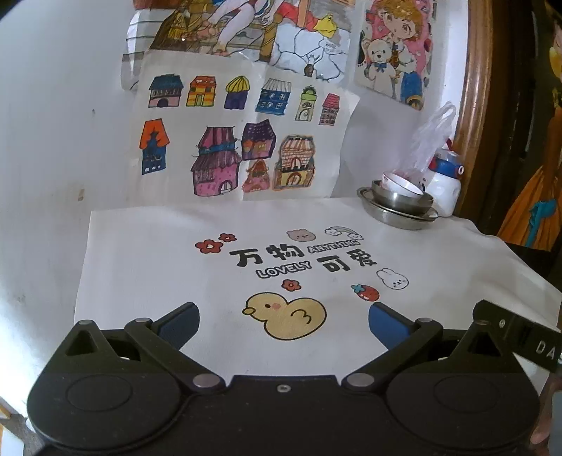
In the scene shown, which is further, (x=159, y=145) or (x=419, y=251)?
(x=419, y=251)

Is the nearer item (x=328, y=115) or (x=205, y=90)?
(x=205, y=90)

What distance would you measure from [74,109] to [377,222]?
0.52 m

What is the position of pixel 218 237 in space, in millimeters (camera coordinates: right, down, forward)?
(-80, -5, 321)

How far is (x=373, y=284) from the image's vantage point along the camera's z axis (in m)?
0.28

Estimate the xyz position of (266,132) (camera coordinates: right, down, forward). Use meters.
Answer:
(-0.028, -0.178, 0.402)

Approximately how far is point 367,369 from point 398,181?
0.51 m

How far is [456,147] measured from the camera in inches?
22.07

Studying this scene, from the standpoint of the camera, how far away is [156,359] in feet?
0.21

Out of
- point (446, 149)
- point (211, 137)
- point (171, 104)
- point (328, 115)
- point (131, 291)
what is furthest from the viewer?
point (446, 149)

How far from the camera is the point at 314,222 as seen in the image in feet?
1.34

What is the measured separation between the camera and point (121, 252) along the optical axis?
0.839 ft

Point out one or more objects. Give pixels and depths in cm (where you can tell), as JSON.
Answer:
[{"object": "steel plate", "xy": [396, 218], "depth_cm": 42.9}, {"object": "steel bowl", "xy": [400, 199], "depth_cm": 42.9}, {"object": "white printed cloth", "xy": [169, 253], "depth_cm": 27.4}, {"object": "small white bowl", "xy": [400, 182]}]

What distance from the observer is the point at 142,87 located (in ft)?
0.91

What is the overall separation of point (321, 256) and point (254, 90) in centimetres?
26.7

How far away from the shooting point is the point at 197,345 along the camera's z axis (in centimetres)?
17.8

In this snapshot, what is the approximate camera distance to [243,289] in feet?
0.80

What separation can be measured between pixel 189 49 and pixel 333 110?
0.907ft
